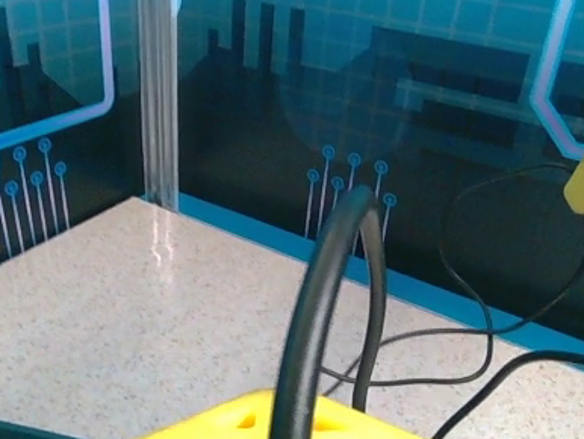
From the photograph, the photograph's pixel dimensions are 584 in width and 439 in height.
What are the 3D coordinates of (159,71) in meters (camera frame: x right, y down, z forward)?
(-0.187, -0.209, 0.822)

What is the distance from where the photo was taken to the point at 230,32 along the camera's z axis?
0.765 meters

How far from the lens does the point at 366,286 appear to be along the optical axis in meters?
0.734

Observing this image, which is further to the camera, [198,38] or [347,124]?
[198,38]

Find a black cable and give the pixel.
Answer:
(312,344)

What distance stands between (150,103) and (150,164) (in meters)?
0.096

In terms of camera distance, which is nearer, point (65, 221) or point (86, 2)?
point (86, 2)

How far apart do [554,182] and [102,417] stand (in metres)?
0.511

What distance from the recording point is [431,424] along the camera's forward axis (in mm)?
546

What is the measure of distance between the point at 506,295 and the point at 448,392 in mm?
183

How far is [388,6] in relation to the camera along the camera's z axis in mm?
650

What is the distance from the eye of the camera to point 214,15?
2.520 ft

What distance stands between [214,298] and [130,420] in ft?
0.628

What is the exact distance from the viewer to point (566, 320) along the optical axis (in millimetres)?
688

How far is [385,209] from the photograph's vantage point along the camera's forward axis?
0.753 meters

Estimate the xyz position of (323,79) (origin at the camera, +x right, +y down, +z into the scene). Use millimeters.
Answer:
(38, -173, 725)

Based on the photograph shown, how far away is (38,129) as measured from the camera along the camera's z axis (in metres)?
0.707

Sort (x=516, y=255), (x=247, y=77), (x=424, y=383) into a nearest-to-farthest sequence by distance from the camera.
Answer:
(x=424, y=383)
(x=516, y=255)
(x=247, y=77)
